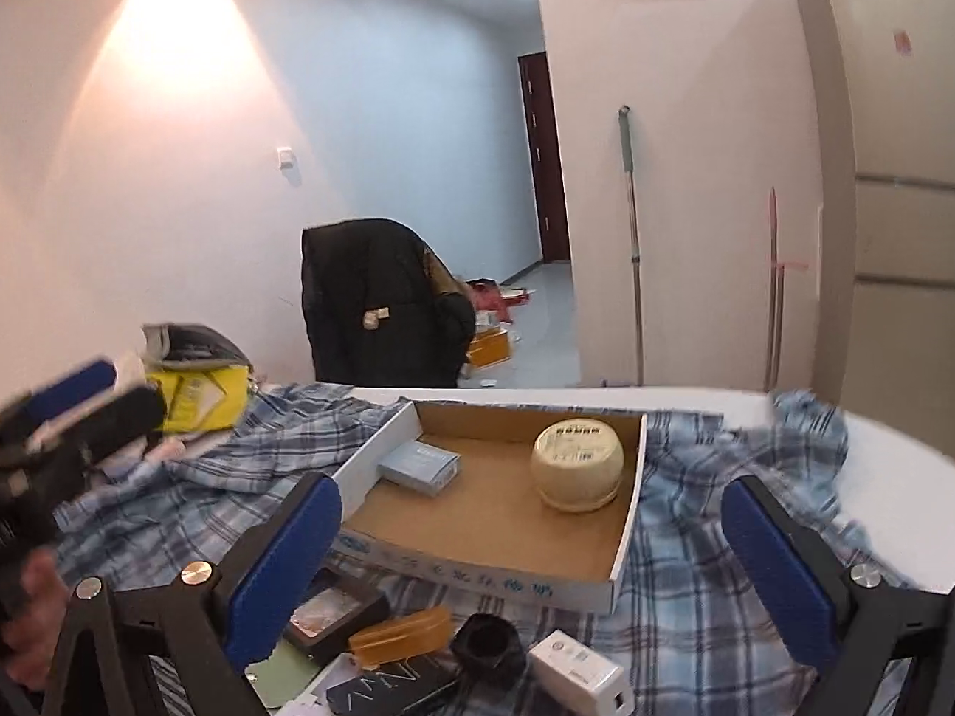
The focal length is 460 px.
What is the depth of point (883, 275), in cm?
86.3
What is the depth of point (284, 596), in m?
0.07
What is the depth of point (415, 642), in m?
0.20
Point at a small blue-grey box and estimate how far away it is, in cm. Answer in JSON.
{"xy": [418, 462], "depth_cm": 39.4}
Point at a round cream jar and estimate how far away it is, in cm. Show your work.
Location: (578, 462)
Edges: (530, 466), (624, 466)
Apparent size = 624 − 530 = 94 px
Actual size ≈ 7.3 cm
Depth = focal length × actual size / apparent size = 460 × 7.3 / 94 = 35.7 cm
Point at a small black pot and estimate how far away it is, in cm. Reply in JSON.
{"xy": [487, 645], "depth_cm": 20.9}
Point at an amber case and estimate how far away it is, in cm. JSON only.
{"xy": [403, 638], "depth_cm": 20.4}
